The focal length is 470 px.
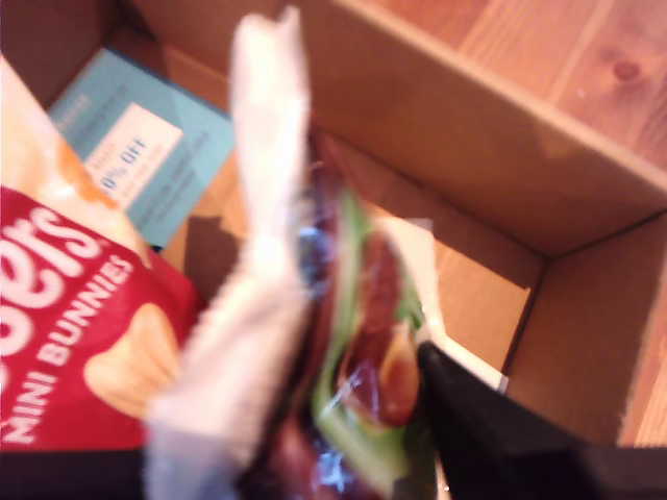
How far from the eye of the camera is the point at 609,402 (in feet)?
0.404

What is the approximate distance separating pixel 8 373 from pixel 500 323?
157 millimetres

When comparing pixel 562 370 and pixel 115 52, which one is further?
pixel 115 52

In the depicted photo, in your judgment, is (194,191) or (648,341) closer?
(648,341)

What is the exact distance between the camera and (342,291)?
0.088 metres

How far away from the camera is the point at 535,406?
15.3 centimetres

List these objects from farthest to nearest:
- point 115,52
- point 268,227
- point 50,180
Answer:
point 115,52, point 50,180, point 268,227

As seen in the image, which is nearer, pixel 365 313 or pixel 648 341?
pixel 365 313

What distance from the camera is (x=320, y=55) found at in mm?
153

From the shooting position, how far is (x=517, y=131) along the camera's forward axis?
14.2 cm

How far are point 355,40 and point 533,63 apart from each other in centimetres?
12.3

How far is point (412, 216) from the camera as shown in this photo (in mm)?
189

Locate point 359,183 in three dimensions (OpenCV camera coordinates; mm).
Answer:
(7, -29, 188)

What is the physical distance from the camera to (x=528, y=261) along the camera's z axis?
193mm

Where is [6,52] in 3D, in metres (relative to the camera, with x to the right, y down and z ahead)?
(-0.099, -0.060, 0.138)

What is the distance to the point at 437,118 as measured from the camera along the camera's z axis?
0.153 m

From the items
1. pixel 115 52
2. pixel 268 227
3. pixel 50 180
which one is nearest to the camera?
pixel 268 227

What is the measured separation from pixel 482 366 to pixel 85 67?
0.186 m

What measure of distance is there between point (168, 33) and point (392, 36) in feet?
0.311

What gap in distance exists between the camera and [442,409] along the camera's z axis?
10.2 cm

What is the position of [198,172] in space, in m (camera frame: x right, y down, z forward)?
(-0.054, -0.031, 0.178)

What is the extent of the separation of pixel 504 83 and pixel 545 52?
117 millimetres

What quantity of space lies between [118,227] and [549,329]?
0.143 metres
